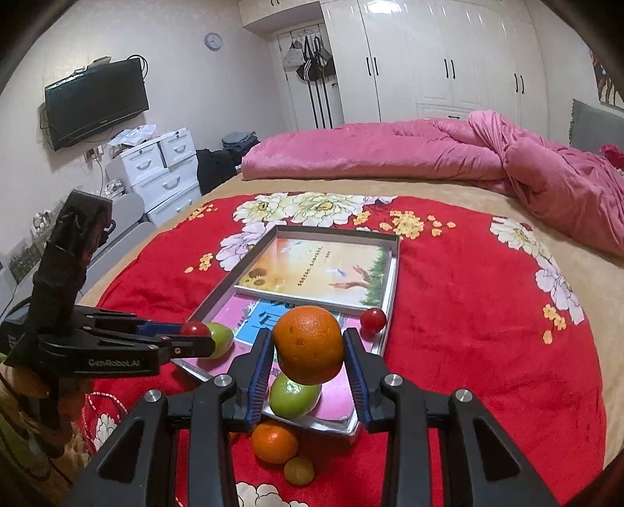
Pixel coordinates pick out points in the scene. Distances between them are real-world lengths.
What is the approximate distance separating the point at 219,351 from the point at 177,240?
0.379 meters

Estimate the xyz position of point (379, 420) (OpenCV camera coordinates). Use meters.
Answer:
(0.023, 0.048, 0.066)

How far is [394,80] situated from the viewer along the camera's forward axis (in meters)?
1.744

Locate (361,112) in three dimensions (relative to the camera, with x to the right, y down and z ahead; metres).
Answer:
(0.566, -1.746, 2.133)

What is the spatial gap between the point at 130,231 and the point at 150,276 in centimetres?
97.1

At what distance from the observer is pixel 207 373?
9.46 inches

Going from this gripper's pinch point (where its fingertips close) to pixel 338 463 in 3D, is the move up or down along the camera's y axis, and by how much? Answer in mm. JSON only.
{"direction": "down", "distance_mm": 126}

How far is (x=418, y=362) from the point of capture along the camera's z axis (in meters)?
0.215

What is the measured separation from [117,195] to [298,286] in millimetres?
1425

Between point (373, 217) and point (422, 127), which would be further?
point (422, 127)

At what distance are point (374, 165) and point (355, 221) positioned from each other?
31.0 centimetres

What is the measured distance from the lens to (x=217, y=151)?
1.583m

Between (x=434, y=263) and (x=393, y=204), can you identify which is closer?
(x=434, y=263)

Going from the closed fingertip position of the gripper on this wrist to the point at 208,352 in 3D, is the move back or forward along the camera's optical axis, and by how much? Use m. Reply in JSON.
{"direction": "forward", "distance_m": 0.049}

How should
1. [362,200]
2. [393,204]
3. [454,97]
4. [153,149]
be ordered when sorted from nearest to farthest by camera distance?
[393,204], [362,200], [153,149], [454,97]

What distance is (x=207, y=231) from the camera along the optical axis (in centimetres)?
52.1

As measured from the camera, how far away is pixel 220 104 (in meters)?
1.906

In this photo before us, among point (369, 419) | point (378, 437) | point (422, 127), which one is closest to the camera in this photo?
point (369, 419)

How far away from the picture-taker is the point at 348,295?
0.298m

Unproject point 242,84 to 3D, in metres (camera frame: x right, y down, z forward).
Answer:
(-0.781, -2.210, 2.070)

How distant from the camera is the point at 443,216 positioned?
1.324ft

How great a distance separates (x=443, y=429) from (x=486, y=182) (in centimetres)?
77.0

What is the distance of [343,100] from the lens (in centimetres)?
210.8

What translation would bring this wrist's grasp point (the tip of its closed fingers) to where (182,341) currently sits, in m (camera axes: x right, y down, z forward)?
(-0.099, 0.016, 0.032)

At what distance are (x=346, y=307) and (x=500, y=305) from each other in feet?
0.682

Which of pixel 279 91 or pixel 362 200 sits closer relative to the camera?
pixel 362 200

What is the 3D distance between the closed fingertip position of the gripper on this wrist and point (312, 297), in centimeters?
17.7
